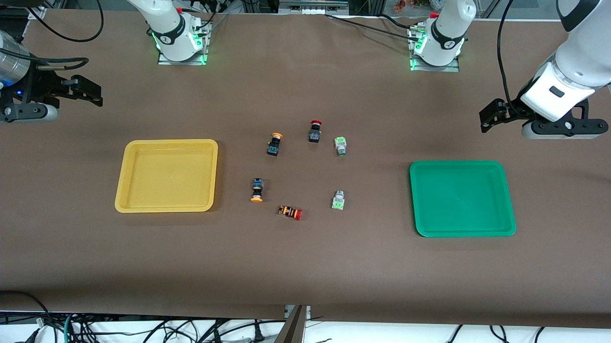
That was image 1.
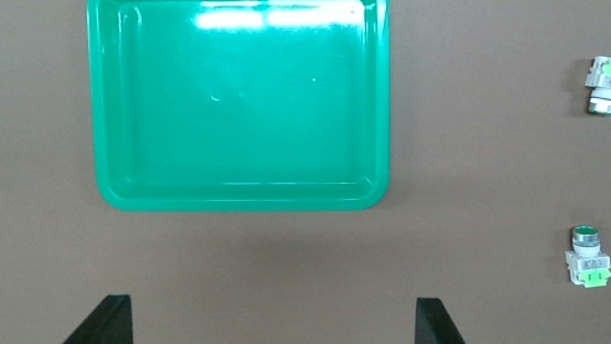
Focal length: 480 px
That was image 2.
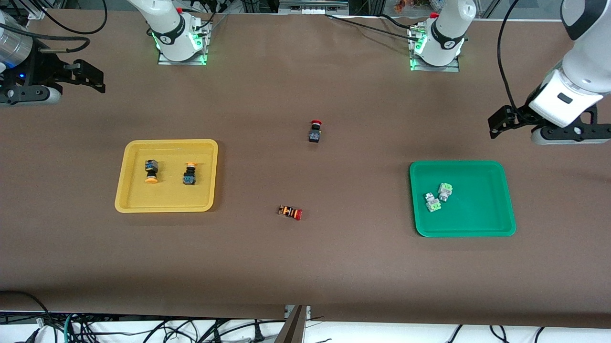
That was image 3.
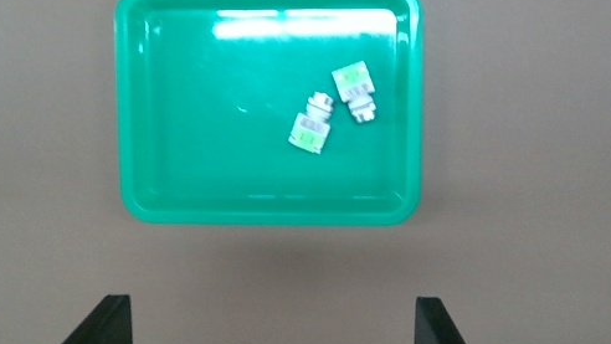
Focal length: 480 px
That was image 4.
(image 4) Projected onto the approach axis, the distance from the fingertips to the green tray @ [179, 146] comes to 15.7 inches.
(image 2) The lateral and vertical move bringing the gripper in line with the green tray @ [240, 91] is 2.6 inches to the left and 2.6 inches up.
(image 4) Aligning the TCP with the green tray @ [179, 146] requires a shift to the left.
